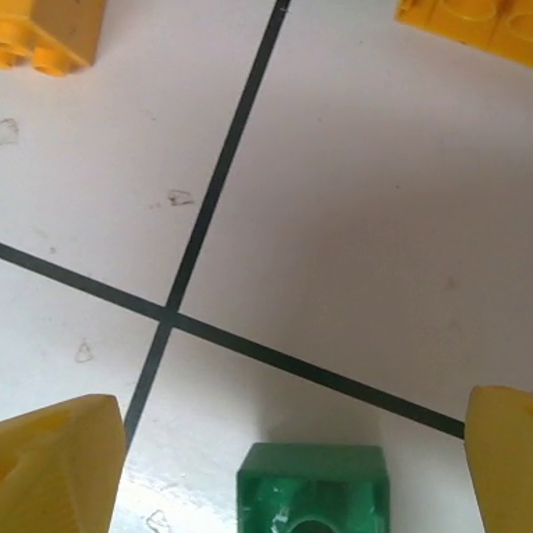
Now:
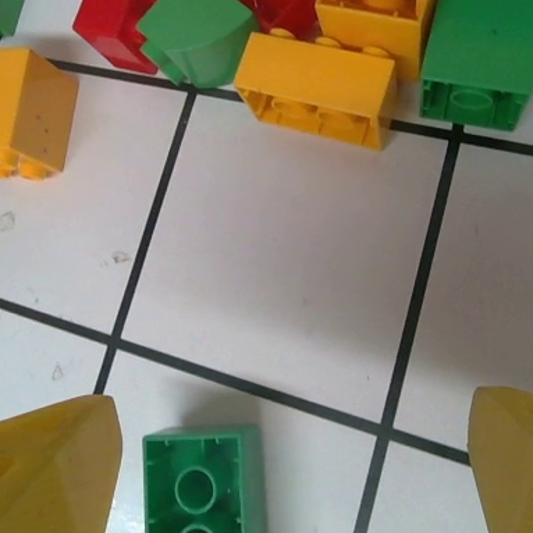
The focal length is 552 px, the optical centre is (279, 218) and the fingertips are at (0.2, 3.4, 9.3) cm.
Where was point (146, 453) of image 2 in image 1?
[242, 494]
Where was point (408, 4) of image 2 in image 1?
out of view
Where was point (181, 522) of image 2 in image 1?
out of view
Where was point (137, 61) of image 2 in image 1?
out of view
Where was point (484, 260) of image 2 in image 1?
out of view
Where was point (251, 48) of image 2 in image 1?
out of view
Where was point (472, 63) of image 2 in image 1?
out of view
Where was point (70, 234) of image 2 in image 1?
[104, 158]
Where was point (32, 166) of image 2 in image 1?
[52, 52]
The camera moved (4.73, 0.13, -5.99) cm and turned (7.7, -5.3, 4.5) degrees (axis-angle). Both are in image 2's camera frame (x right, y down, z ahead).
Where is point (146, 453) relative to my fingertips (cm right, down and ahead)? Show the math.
In image 1: (242, 494)
Lens distortion: small
With the camera's turn undone = (242, 494) rotated by (-7.7, 5.3, -4.5) degrees = (319, 594)
Parallax in x = 319 - 146 = 173 px
Pixels from centre = 319 - 279 = 40 px
Depth = (focal length × move right - pixels from centre × move ahead) / parallax = (552 × 4.73 - 40 × (-5.99)) / 173 = (2610.96 - (-239.6)) / 173 = 2850.56 / 173 = 16.5 cm
Right of the camera = (x - centre x) × depth / focal length = (146 - 279) × 16.5 / 552 = -4.0 cm
Down from the camera = (y - centre y) × depth / focal length = (453 - 218) × 16.5 / 552 = 7.0 cm
From the fingertips = (right, down, depth) - fingertips = (-4.0, 7.0, 16.5) - (0.2, 3.4, 9.3) = (-4.2, 3.6, 7.2) cm
Between the fingers? no
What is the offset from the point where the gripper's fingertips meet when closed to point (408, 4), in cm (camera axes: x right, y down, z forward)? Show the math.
In image 1: out of view, so can't triangulate
Estimated depth ≈ 16.8 cm
Right of the camera = (x - centre x) × depth / focal length = (408 - 279) × 16.8 / 552 = 3.9 cm
Down from the camera = (y - centre y) × depth / focal length = (4 - 218) × 16.8 / 552 = -6.5 cm
From the fingertips = (right, down, depth) - fingertips = (3.9, -6.5, 16.8) - (0.2, 3.4, 9.3) = (3.7, -9.9, 7.5) cm
Between the fingers? no
